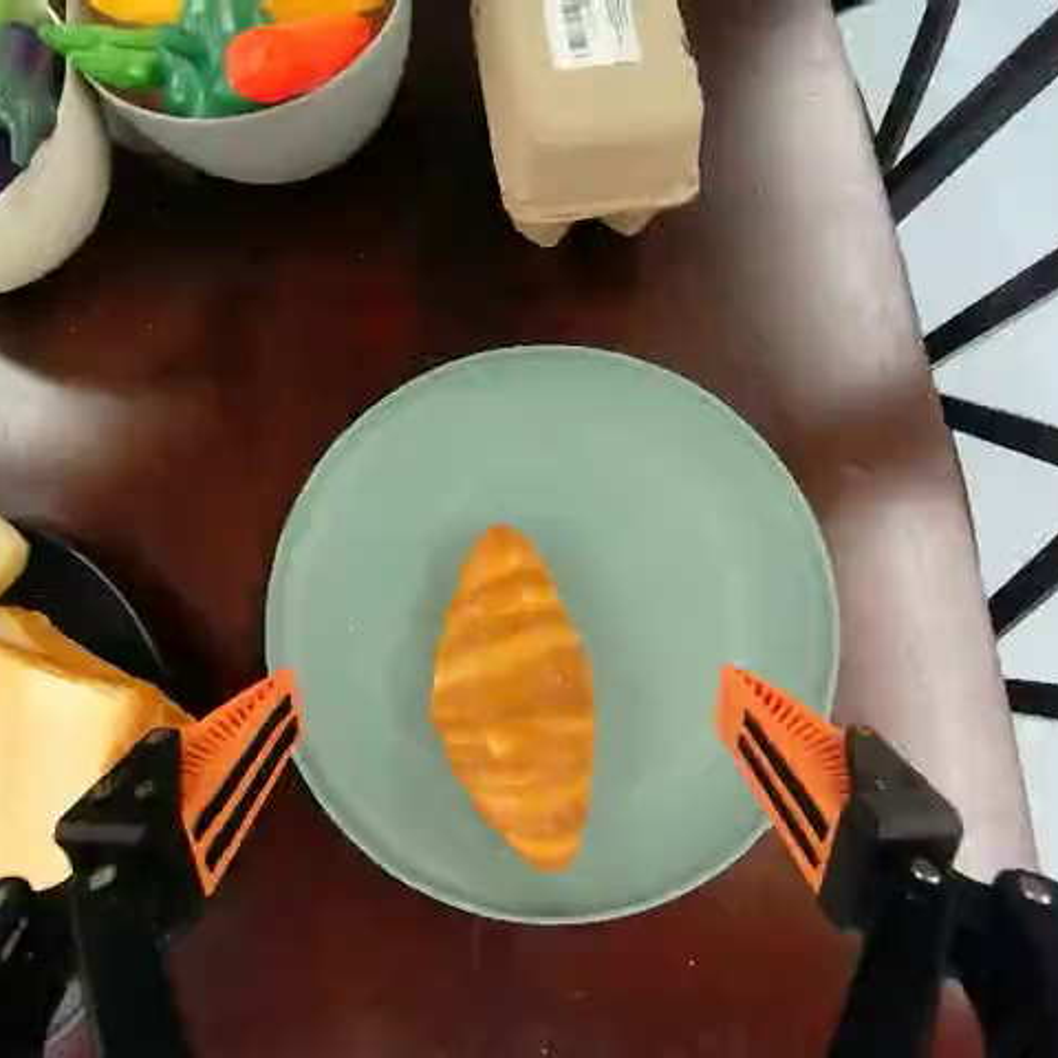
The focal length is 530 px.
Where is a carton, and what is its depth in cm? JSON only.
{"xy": [596, 111], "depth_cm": 21.9}
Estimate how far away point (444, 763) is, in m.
0.238
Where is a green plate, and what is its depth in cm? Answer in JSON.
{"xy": [717, 516], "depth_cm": 24.9}
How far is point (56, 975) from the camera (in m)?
0.104
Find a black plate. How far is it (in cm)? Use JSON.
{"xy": [91, 602], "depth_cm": 25.0}
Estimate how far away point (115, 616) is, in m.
0.246
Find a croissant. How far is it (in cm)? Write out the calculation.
Position in the image: (514, 697)
Edge pixels: (513, 530), (513, 849)
Size in pixels = 849 - 530 = 319 px
Real size ≈ 13.1 cm
Distance from the camera = focal length × real size / size in pixels = 530 × 13.1 / 319 = 21.8 cm
